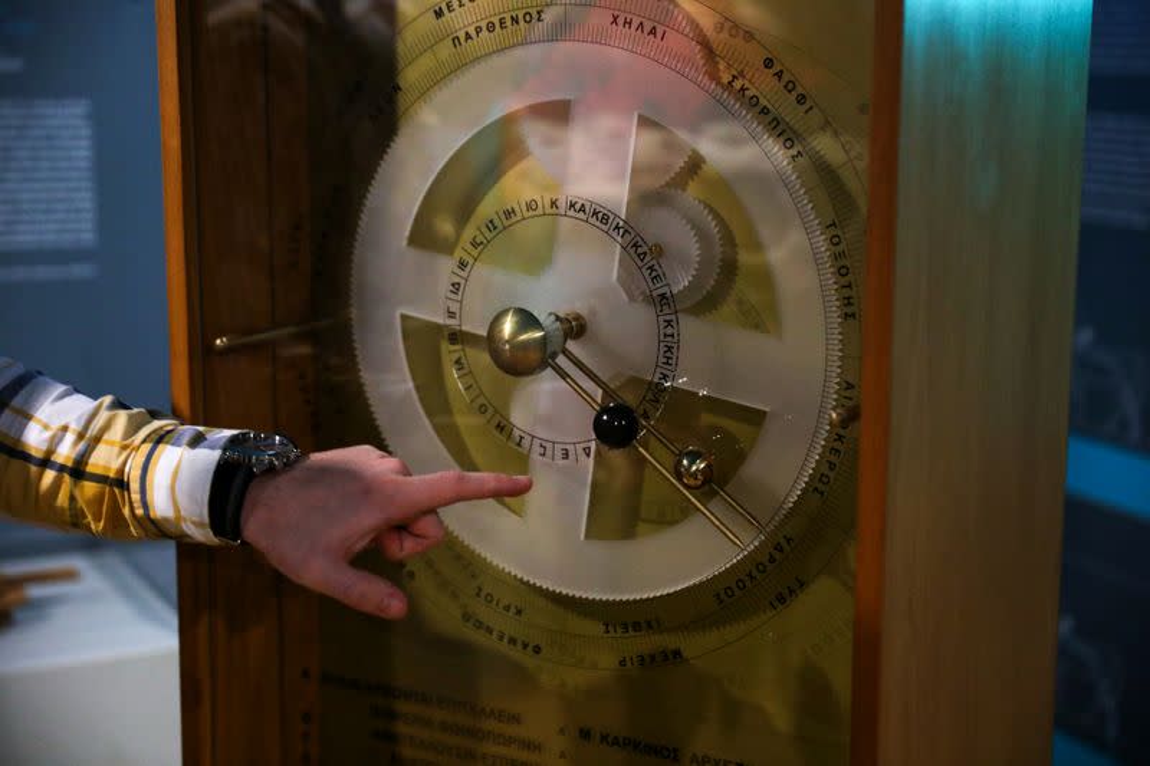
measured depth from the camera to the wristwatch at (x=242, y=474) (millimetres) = 1313
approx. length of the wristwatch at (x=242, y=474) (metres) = 0.07
